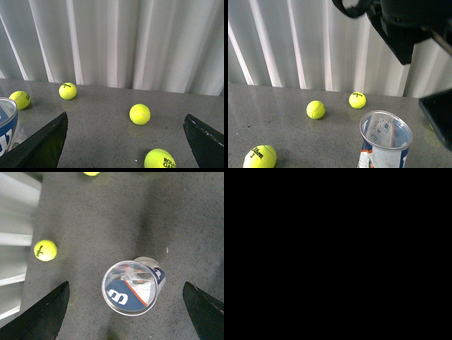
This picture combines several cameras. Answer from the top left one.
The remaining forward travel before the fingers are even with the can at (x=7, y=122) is 0.08 m.
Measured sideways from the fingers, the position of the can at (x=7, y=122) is 0.17 m left.
